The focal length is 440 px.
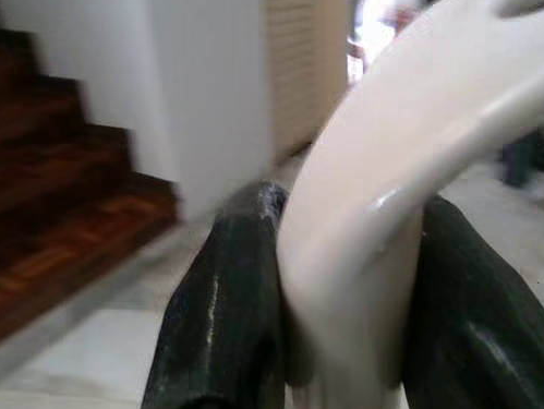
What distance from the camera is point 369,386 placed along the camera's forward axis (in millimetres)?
71

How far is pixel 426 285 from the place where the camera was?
0.212 ft

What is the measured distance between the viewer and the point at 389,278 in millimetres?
59

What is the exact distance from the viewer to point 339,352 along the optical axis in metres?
0.065

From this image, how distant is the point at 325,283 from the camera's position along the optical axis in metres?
0.058

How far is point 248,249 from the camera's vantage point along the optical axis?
0.065 meters

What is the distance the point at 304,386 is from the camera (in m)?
0.072

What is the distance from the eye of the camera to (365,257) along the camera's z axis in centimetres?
5.6

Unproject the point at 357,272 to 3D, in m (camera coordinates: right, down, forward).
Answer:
(0.011, 0.009, 0.057)

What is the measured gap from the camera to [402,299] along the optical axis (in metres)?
0.063

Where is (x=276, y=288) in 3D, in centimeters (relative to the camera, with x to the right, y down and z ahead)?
(0.1, 1.2, 6.3)

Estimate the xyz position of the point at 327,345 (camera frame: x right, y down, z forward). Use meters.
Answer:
(0.008, 0.020, 0.065)
